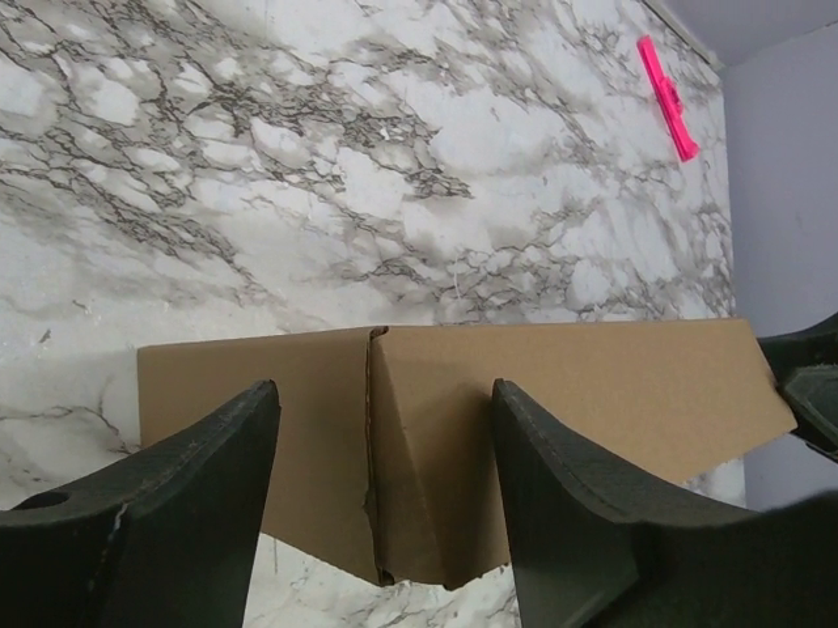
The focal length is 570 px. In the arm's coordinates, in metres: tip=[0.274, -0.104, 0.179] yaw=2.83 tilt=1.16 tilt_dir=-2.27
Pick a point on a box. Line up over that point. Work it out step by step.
Box: pixel (382, 503)
Where the gripper would land: (382, 392)
Offset right in the picture ~ -0.006 m
Offset up in the picture ~ -0.027 m
Picture right, in the arm's axes = (cos(yaw), sin(yaw)) = (cos(2.83), sin(2.83)) = (-0.952, 0.307)
Picture up, in the arm's axes = (-sin(yaw), cos(yaw)) = (-0.307, -0.952)
Move = offset right * picture right + offset up * picture up = -0.006 * (-0.952, 0.307) + (-0.027) * (-0.307, -0.952) = (0.014, 0.024) m
Goal = tip + move = (0.274, -0.104) + (0.014, 0.024) = (0.288, -0.080) m
Distance to move = sqrt(0.014**2 + 0.024**2) = 0.028 m
Lined up already (within 0.02 m)? 0.028 >= 0.02, so no
